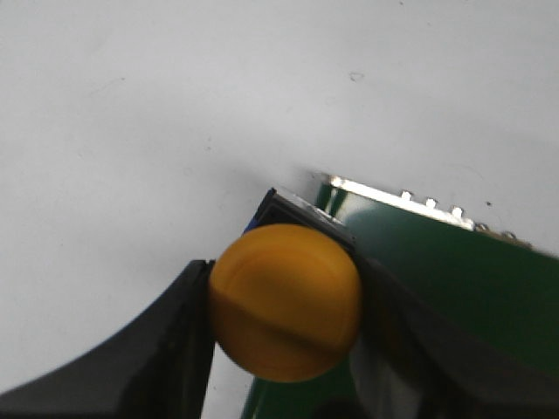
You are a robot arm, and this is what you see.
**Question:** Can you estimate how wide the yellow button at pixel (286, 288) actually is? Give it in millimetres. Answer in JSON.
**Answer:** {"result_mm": 38}

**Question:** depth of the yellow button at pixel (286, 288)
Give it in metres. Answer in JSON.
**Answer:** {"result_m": 0.107}

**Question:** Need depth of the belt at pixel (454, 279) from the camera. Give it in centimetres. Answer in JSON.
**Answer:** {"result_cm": 22.1}

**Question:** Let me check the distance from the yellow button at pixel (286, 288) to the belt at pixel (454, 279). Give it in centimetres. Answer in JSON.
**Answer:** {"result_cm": 14.6}

